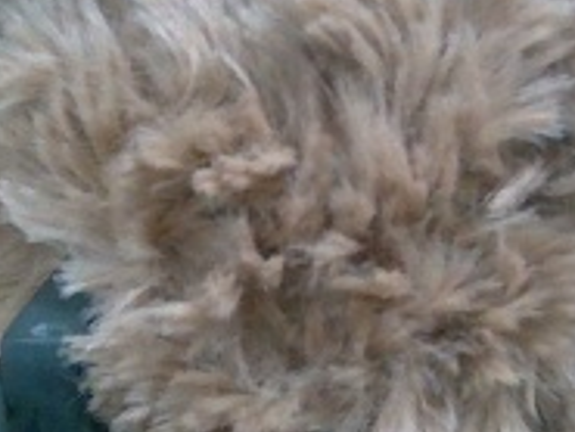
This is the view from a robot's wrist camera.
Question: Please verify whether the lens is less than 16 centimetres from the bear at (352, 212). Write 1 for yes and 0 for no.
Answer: 1

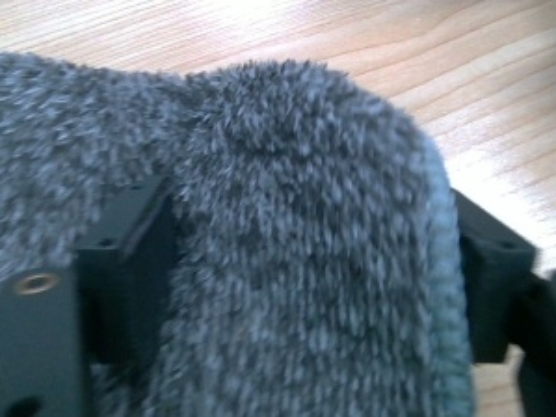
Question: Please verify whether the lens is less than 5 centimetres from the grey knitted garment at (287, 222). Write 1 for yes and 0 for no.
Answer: 0

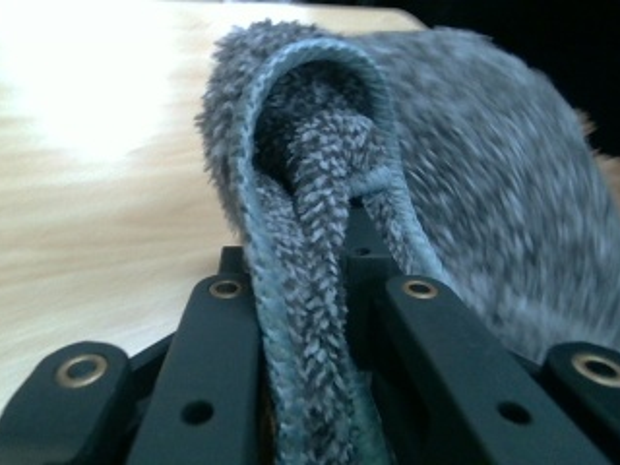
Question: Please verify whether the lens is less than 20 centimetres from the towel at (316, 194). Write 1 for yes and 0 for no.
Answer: 1

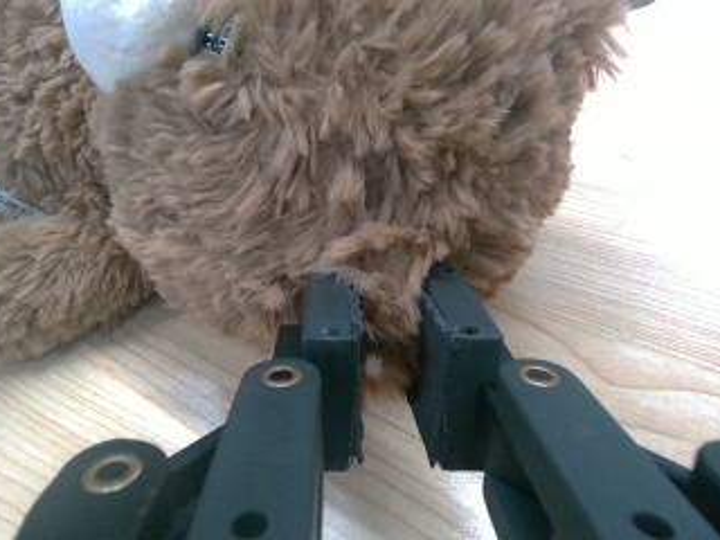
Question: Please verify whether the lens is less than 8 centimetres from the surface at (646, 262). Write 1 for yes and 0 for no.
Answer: 0

